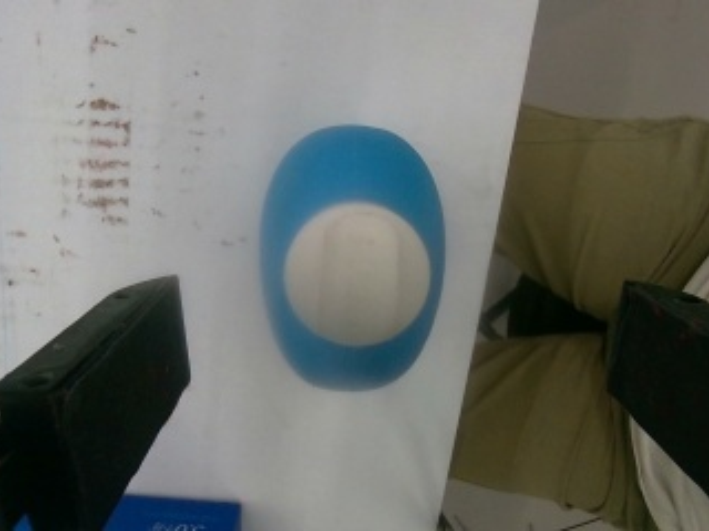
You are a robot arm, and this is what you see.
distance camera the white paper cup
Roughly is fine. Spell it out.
Not in frame.
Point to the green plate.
Not in this picture.
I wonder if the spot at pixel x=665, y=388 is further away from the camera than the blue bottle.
No.
